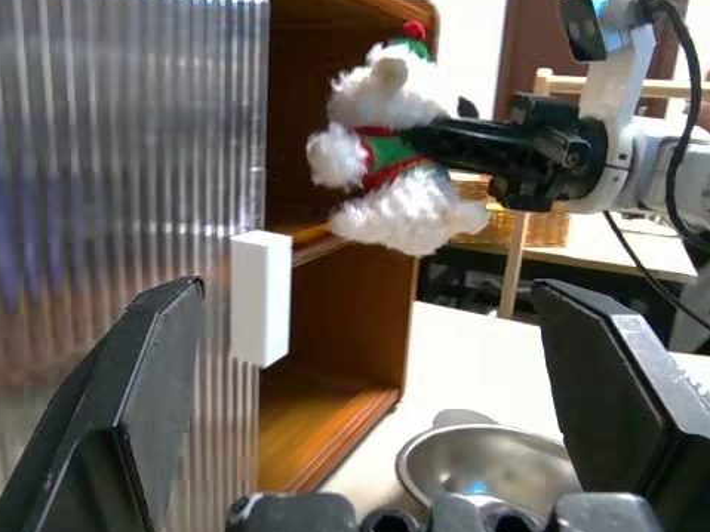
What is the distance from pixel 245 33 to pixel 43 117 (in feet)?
0.35

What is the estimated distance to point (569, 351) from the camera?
9.7 centimetres

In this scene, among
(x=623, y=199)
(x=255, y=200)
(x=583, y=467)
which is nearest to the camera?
(x=583, y=467)

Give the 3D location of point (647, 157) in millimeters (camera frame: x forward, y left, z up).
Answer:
(353, -174, 65)

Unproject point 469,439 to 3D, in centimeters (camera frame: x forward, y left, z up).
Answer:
(39.3, -7.6, -11.6)

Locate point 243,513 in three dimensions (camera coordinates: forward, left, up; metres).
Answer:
(0.060, 0.012, -0.026)

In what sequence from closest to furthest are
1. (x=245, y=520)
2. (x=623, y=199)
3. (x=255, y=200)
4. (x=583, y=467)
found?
1. (x=245, y=520)
2. (x=583, y=467)
3. (x=255, y=200)
4. (x=623, y=199)

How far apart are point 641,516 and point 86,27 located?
0.19 meters

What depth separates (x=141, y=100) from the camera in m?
0.20

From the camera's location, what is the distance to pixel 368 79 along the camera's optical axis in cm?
32.2

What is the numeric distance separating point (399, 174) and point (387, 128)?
26 millimetres

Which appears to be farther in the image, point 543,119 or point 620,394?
point 543,119

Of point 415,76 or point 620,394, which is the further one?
point 415,76

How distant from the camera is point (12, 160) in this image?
6.37 inches

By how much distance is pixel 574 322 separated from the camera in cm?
9.6

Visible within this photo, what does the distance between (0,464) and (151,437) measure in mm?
139

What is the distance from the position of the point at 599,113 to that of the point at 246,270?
23.2 cm

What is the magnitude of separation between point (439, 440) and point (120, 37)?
306mm

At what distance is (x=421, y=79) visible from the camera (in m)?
0.32

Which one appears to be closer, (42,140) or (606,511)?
(606,511)

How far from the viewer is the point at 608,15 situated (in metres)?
0.30

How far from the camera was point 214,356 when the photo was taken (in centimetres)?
26.2

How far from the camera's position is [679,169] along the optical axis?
347mm
